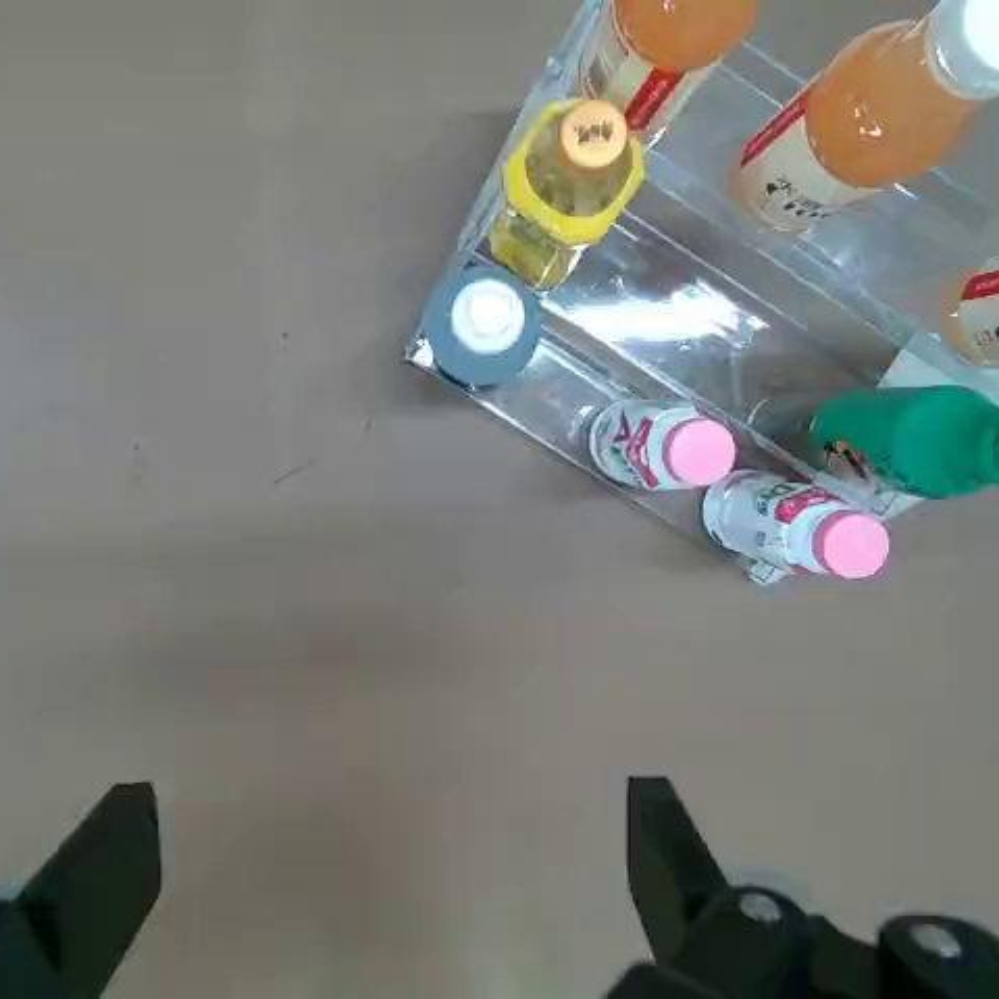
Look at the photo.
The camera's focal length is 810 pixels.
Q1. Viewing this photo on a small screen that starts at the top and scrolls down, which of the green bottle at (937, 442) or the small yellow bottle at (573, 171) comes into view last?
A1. the green bottle

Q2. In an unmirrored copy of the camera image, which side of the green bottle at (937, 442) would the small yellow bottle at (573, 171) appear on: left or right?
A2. left

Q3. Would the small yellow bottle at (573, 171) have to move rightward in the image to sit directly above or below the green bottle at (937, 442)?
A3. yes

